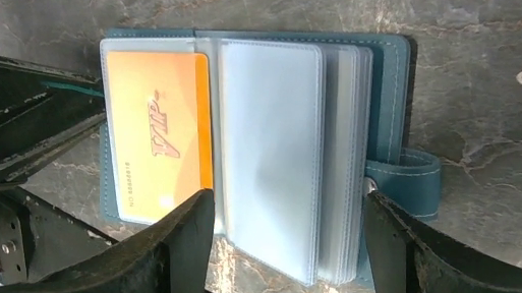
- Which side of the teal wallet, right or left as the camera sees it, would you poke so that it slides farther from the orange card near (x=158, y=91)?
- left
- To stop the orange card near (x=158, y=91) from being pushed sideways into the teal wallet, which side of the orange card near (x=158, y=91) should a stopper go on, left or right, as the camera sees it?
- right
